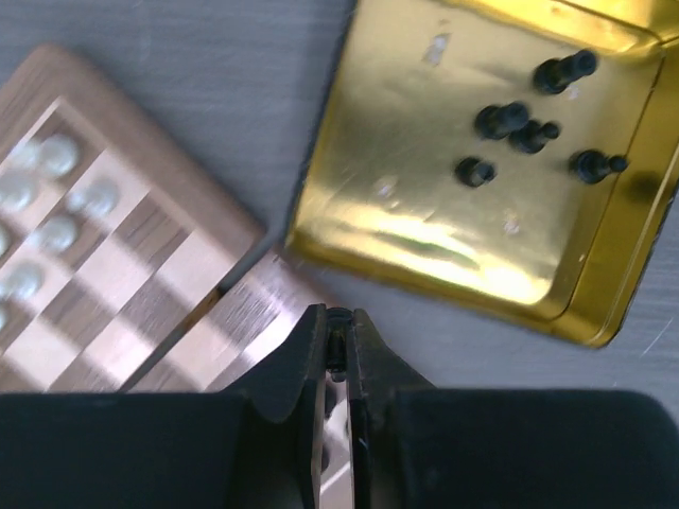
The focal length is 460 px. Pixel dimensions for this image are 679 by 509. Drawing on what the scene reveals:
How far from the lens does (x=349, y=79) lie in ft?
0.822

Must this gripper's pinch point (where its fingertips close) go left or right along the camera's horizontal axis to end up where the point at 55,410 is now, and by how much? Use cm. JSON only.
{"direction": "left", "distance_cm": 1.9}

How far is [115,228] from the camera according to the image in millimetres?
236

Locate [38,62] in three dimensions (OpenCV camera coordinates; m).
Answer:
(-0.149, -0.095, 0.227)

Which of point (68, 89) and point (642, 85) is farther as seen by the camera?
point (642, 85)

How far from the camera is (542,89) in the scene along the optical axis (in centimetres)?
24.8

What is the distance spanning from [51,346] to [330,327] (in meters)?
0.199

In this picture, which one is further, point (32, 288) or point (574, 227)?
point (574, 227)

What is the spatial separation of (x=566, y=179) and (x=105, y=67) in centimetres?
26.4

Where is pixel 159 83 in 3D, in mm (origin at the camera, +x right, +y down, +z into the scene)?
(-98, -94, 251)

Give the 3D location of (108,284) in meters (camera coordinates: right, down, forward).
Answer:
(-0.121, 0.016, 0.241)

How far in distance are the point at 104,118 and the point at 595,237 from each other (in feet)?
0.905

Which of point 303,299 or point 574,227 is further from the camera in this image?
point 574,227

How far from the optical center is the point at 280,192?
0.262m

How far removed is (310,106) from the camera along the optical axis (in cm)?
25.5

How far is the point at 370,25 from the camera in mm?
246

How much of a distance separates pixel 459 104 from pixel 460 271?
0.310 ft

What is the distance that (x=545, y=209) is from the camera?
0.866ft

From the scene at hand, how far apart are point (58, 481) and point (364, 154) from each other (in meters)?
0.240

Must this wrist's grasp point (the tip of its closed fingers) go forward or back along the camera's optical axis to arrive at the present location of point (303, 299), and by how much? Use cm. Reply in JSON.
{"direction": "forward", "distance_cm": 9.6}

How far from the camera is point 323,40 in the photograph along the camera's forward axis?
24.9 centimetres

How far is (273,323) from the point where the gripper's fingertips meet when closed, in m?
0.105

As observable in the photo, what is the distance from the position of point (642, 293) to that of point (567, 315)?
56 millimetres

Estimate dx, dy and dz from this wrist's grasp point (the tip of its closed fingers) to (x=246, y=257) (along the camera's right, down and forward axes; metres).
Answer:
(-0.049, -0.018, 0.104)

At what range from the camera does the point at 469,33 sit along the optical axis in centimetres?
24.8
